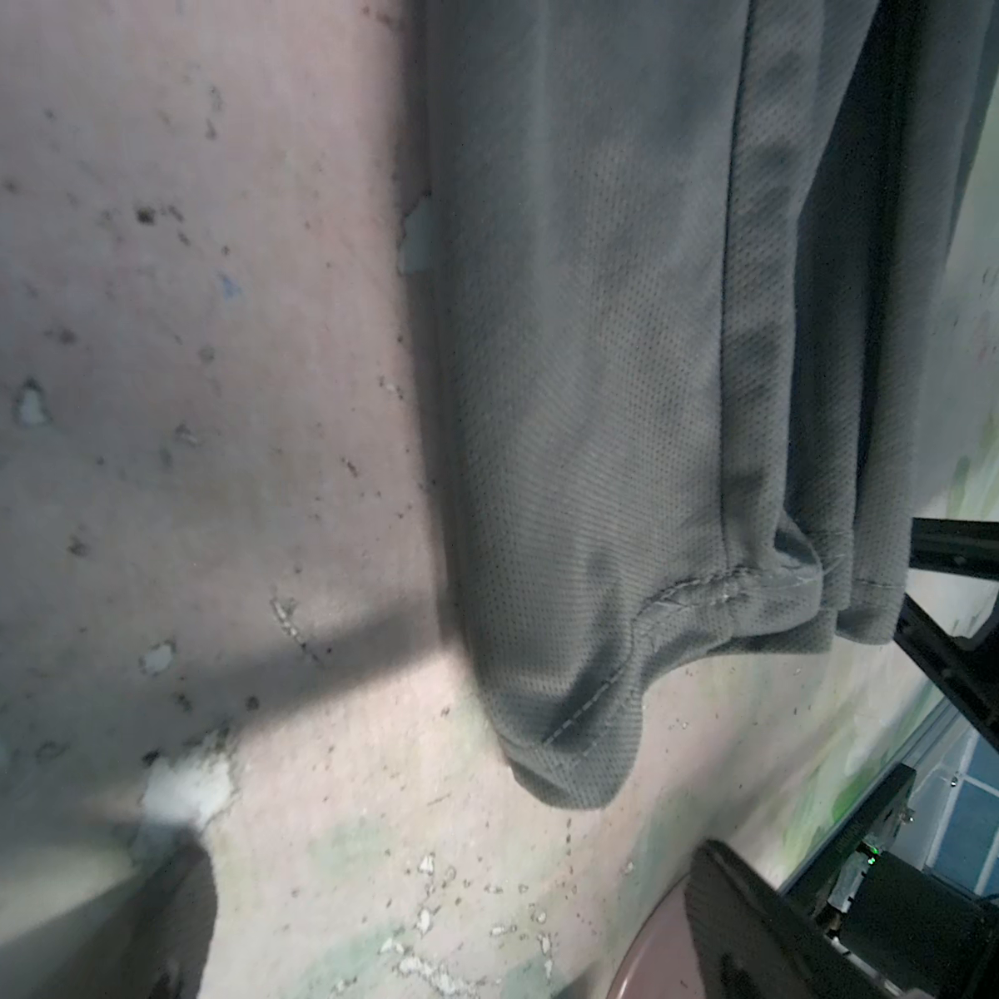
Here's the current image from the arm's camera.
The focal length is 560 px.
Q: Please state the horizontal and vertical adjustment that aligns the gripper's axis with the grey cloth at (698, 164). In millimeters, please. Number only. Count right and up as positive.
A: (46, 99)
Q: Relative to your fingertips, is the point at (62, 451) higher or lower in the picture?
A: higher
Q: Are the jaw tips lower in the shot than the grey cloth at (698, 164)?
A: yes
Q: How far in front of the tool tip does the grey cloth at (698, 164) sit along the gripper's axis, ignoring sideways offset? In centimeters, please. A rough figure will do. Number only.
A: 5
